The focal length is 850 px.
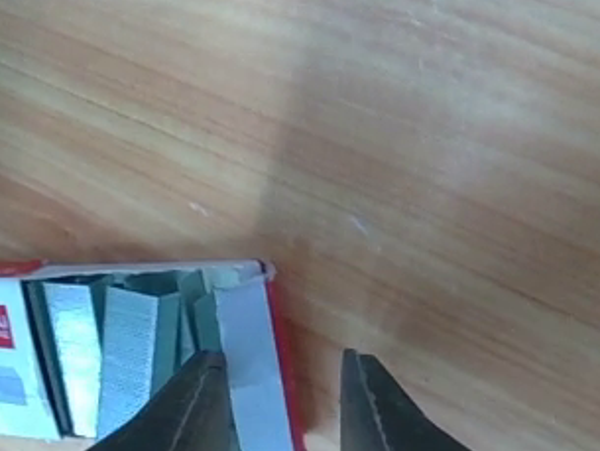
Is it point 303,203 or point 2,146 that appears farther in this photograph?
point 2,146

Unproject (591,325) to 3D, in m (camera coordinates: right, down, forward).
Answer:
(0.047, 0.016, 0.135)

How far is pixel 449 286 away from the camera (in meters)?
0.144

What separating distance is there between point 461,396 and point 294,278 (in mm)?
37

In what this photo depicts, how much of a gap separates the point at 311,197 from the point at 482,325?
0.037 meters

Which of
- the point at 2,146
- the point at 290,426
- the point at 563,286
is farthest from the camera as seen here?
the point at 2,146

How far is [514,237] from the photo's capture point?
0.137 m

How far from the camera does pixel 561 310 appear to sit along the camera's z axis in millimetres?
136

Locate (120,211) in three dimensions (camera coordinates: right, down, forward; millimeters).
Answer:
(-36, -3, 171)

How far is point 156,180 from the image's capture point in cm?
16.5

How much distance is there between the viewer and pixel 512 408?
145mm

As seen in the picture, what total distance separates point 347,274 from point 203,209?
0.031m

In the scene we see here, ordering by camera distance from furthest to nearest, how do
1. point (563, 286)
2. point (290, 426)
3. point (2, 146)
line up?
point (2, 146), point (290, 426), point (563, 286)

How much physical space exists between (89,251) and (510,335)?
89 mm

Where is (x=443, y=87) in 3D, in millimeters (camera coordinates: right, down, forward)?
(23, -21, 135)

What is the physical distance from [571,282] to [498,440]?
0.033 metres

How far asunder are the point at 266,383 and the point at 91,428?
1.88 inches

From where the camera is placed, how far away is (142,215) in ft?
0.553

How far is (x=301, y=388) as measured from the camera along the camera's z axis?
16.4cm

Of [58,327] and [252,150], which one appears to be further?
[58,327]

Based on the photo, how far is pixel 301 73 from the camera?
0.145m

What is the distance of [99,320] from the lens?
0.558 ft

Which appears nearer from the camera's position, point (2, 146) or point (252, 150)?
point (252, 150)
